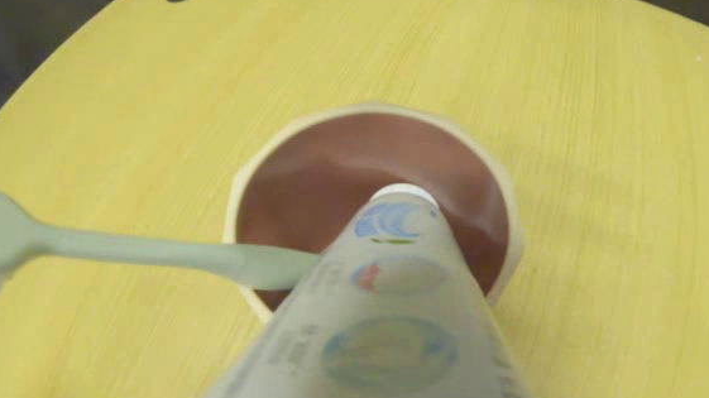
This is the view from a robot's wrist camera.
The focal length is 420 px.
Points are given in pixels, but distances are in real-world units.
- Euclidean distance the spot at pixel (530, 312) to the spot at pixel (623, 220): 8.2 cm.
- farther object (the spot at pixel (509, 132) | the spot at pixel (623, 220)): The spot at pixel (509, 132).
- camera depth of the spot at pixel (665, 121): 21.4 cm.
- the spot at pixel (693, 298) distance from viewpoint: 15.7 cm.
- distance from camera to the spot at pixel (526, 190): 20.6 cm.
